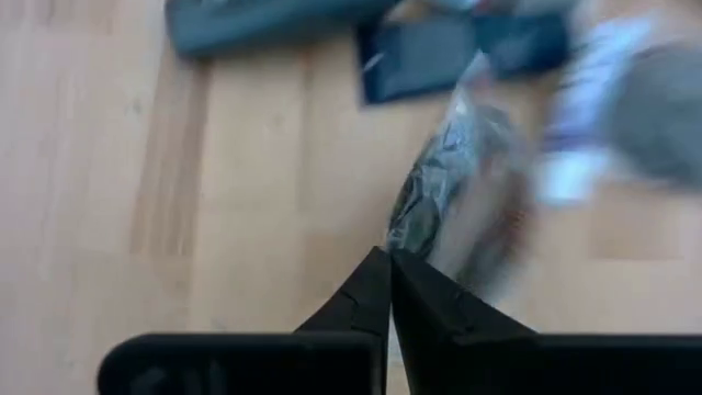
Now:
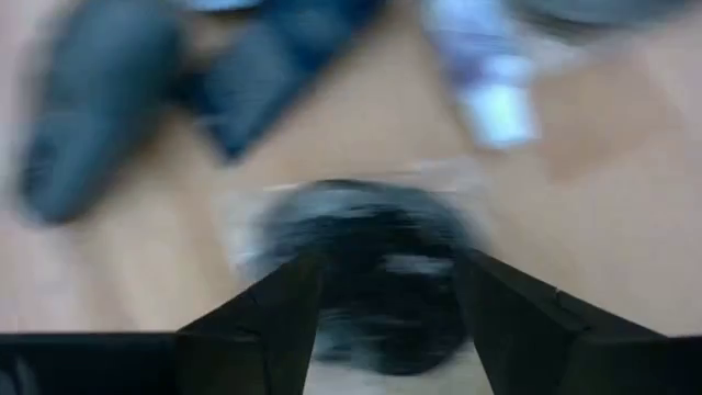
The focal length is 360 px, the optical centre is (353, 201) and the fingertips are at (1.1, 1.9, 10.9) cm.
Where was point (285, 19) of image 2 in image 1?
[487, 34]
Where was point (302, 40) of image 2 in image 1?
[494, 55]
